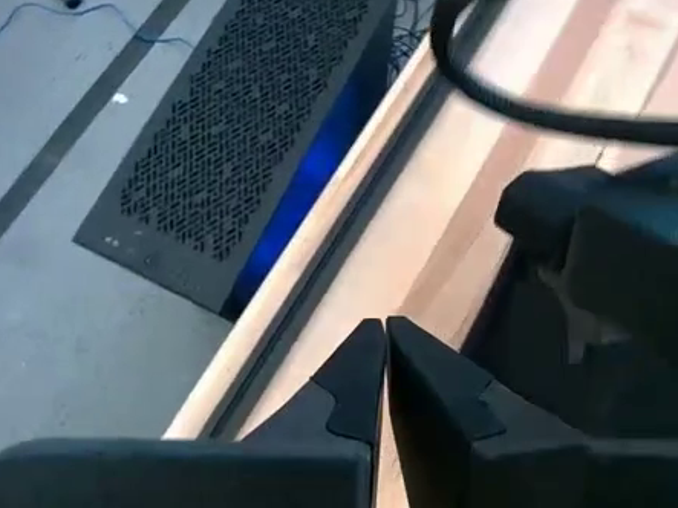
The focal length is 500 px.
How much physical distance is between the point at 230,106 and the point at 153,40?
88.1 cm

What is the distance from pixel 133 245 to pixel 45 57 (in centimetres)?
108.3

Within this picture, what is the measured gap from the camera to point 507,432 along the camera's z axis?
0.059 m

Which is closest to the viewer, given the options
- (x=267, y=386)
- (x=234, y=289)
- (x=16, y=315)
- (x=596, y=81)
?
(x=267, y=386)

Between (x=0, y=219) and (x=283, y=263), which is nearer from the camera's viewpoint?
(x=283, y=263)

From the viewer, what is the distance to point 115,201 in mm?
714

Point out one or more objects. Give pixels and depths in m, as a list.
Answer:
- black perforated panel (248, 129): 0.740 m

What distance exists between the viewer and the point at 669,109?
15.72 inches

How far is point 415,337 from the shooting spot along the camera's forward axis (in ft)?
0.302

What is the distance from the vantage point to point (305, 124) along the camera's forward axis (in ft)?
2.424

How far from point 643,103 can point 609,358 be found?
21.2 cm

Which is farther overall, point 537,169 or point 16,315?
point 16,315

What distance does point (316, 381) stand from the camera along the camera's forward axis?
0.238 ft

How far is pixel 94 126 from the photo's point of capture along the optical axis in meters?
1.376

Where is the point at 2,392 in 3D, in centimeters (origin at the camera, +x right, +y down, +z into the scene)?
(-82.0, 33.8, 119.9)

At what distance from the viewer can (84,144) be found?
1363mm

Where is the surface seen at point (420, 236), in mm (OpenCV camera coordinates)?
(61, -13, 376)

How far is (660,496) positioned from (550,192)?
0.583ft
